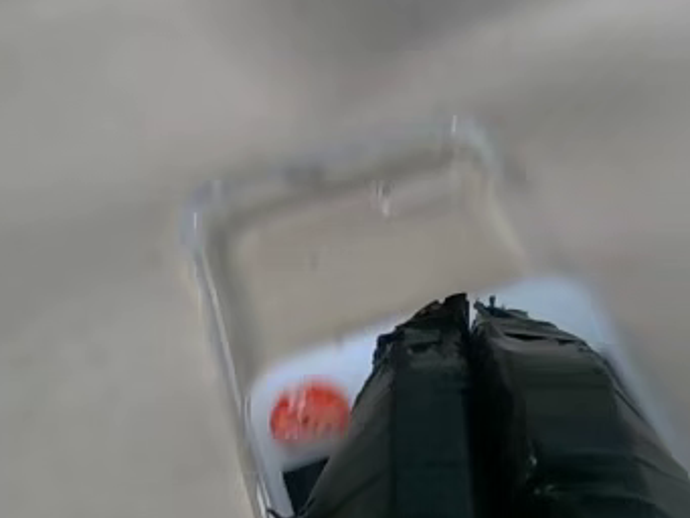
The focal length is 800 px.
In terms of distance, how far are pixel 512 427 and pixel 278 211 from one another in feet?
0.298

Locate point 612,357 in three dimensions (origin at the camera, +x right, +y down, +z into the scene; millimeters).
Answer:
(45, 16, 132)

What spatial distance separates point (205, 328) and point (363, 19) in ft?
0.263

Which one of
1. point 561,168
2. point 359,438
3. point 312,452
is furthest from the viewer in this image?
point 561,168

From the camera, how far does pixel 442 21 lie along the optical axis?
0.572ft

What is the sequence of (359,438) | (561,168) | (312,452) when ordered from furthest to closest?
(561,168), (312,452), (359,438)

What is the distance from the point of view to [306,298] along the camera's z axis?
0.140 metres

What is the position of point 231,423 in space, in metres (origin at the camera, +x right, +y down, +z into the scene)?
(-0.018, 0.026, 0.128)

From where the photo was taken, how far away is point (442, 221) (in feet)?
0.486

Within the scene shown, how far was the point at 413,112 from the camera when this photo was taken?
0.161m

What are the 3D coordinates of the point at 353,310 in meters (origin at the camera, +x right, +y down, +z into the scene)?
(0.002, 0.009, 0.138)

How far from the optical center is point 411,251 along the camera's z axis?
5.70 inches

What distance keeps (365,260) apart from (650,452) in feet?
0.279

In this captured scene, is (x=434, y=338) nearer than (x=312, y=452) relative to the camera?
Yes

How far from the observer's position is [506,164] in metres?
0.154

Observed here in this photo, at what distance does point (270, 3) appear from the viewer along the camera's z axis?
0.597ft

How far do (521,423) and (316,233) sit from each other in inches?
3.39

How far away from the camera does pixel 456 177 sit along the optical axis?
15.3cm

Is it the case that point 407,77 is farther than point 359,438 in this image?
Yes

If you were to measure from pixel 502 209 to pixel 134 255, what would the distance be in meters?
0.068

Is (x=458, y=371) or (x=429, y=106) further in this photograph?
(x=429, y=106)

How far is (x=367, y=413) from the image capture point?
73 millimetres
